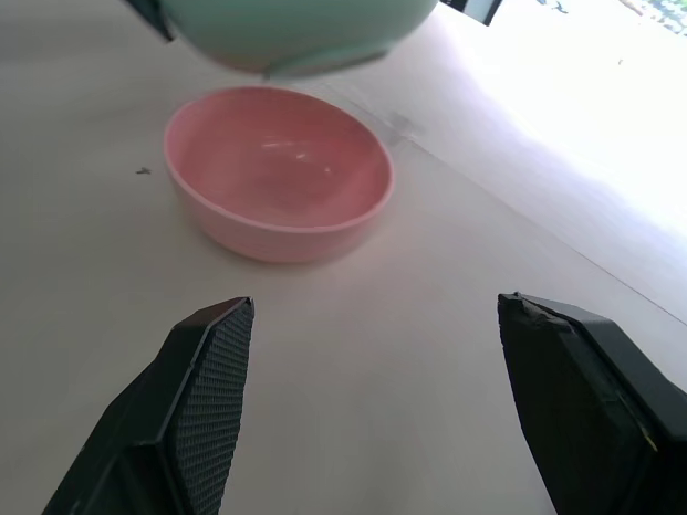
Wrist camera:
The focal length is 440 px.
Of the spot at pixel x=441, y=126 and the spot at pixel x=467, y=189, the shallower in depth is the spot at pixel x=467, y=189.
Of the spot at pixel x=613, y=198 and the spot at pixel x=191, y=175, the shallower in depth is the spot at pixel x=191, y=175.
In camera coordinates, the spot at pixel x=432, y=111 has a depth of 0.451 metres.
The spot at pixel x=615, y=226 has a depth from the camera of 0.404 metres.
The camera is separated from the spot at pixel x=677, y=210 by 0.461 metres.
